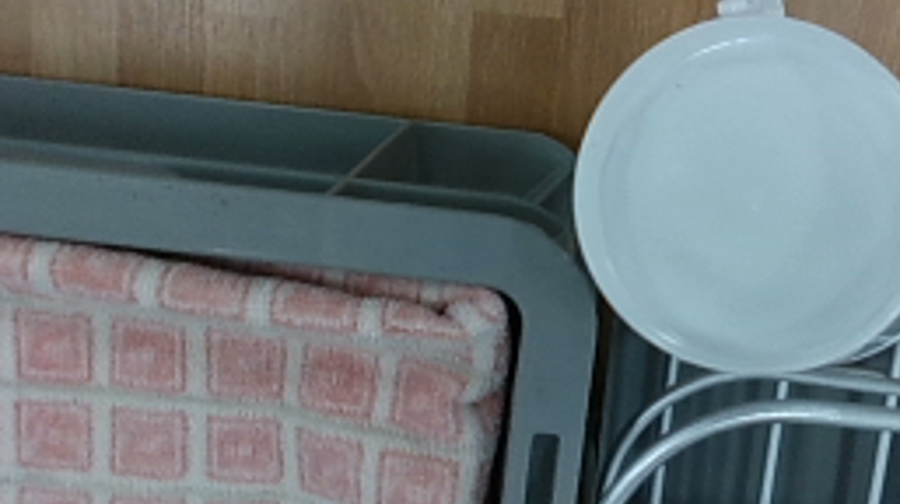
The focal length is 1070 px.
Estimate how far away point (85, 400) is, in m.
0.25
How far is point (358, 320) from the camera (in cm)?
21.8
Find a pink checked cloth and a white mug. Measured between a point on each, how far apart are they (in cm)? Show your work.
Pink checked cloth: pixel (232, 446), depth ≈ 25.3 cm
White mug: pixel (768, 208), depth ≈ 19.9 cm
Offset in the image plane ≈ 12.9 cm
Depth offset = 25.3 - 19.9 = 5.4 cm
Total distance = √(offset in the image plane² + depth offset²) = √(12.9² + 5.4²) = 14.0 cm
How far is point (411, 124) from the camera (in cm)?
31.5
